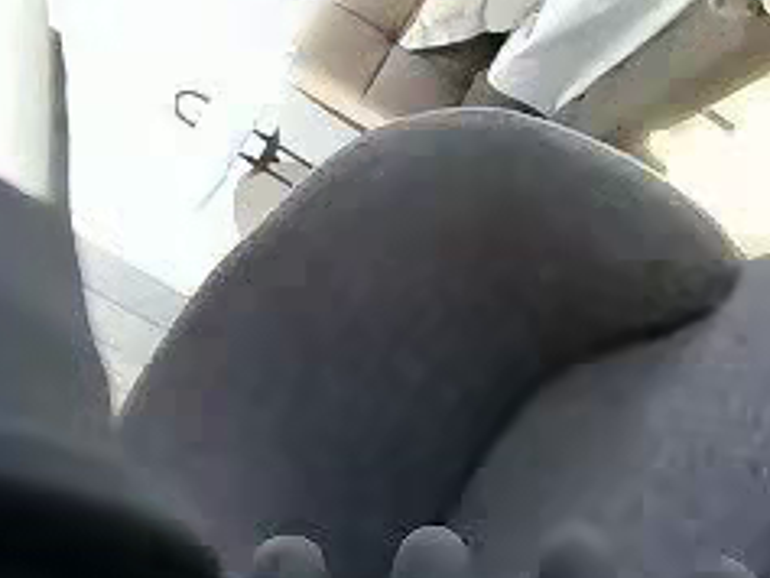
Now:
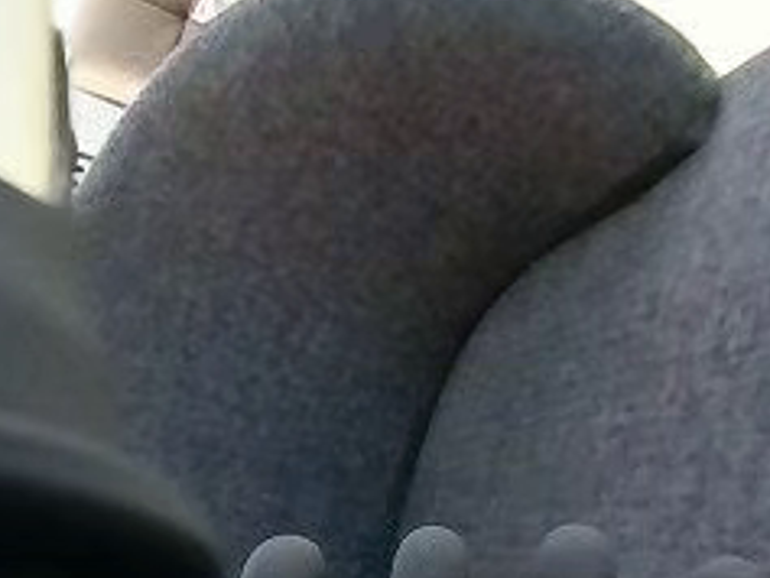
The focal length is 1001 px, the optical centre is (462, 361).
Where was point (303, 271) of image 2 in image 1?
[410, 322]
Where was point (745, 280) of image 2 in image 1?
[696, 430]
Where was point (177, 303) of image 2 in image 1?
[311, 326]
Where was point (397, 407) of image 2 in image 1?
[460, 442]
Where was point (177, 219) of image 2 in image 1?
[325, 263]
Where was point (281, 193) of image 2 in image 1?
[404, 262]
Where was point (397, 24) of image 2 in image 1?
[508, 169]
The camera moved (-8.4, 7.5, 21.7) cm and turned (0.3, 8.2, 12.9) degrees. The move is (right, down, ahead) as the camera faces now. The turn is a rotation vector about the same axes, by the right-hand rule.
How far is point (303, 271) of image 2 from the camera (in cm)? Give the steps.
Same point in image 1: (410, 322)
Lens distortion: small
Without the rotation = (410, 322) rotated by (-0.3, -8.2, -12.9) degrees = (259, 356)
Disparity in y = 356 - 271 = 85 px
Pixels from centre = 356 - 361 = -5 px
Depth = (focal length × move down - pixels from centre × move ahead) / disparity = (1001 × 7.5 - (-5) × 21.7) / 85 = (7507.5 - (-108.5)) / 85 = 7616 / 85 = 89.6 cm
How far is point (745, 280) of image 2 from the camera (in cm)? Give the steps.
Same point in image 1: (696, 430)
Lens distortion: small
Without the rotation = (696, 430) rotated by (-0.3, -8.2, -12.9) degrees = (560, 397)
Disparity in x = 560 - 745 = -185 px
Pixels from centre = 560 - 462 = 98 px
Depth = (focal length × move right - pixels from centre × move ahead) / disparity = (1001 × (-8.4) - 98 × 21.7) / (-185) = (-8408.4 - 2126.6) / (-185) = -10535 / (-185) = 56.9 cm
